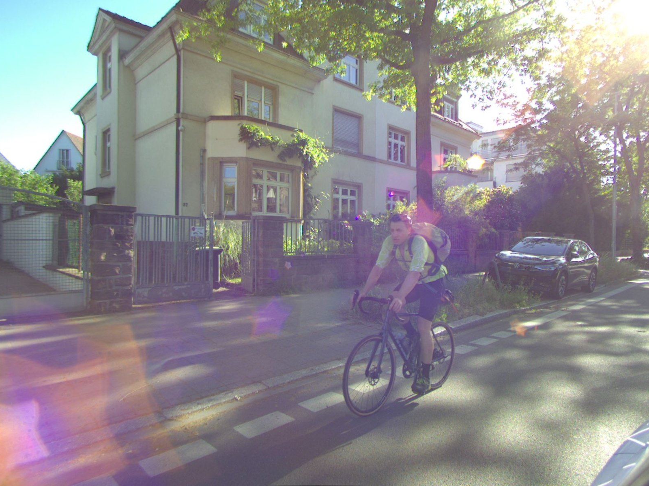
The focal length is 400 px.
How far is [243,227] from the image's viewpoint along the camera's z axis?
10236 millimetres

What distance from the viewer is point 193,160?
13.2m

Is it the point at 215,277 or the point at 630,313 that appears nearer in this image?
the point at 630,313

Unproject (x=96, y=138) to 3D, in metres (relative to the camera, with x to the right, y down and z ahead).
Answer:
(-10.13, -4.46, 17.65)

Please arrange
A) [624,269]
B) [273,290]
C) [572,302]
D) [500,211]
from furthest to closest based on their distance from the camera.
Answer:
[500,211], [624,269], [572,302], [273,290]

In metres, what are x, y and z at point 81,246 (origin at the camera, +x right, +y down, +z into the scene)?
(-4.15, 0.06, 6.79)

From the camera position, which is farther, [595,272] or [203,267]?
[595,272]

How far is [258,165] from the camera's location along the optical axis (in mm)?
13741

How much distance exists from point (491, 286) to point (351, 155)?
34.0 ft

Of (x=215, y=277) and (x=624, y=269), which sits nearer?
(x=215, y=277)

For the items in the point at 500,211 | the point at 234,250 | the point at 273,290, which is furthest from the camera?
the point at 500,211

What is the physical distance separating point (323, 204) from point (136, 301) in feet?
35.9

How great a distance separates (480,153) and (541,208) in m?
17.1

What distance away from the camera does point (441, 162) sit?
24061mm

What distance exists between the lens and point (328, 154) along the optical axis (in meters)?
17.7

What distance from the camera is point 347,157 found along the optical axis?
1846 cm

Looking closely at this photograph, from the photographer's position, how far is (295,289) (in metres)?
9.83

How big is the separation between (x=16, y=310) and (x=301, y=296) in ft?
16.8

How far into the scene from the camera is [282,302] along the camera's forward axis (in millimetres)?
8225

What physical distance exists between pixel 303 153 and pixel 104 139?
916 centimetres

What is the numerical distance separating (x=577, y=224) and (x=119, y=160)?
27.1 m

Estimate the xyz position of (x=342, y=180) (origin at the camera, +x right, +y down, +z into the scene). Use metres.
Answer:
(0.78, -2.76, 18.26)

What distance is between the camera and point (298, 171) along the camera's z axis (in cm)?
1480
